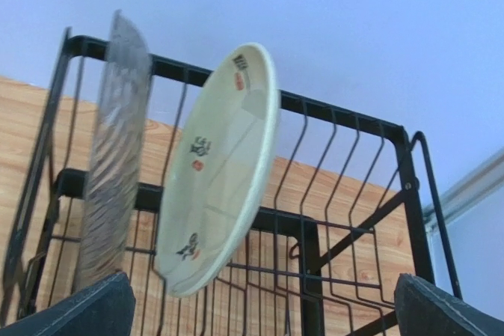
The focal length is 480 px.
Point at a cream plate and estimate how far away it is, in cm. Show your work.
Pixel: (219, 170)
Edges: (181, 297), (257, 44)
Size in pixels = sqrt((257 - 181)**2 + (297 - 44)**2) = 264 px
Physical size ~ 14.6 cm
Depth = focal length * physical size / size in pixels = 480 * 14.6 / 264 = 26.5 cm
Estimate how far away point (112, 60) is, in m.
0.207
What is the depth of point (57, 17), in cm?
49.0
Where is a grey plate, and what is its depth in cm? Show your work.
Pixel: (114, 153)
Edges: (91, 151), (141, 158)
Size in pixels = sqrt((141 - 91)**2 + (158 - 151)**2) = 50 px
Physical size ~ 2.1 cm
Depth = focal length * physical size / size in pixels = 480 * 2.1 / 50 = 20.2 cm
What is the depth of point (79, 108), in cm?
58.4
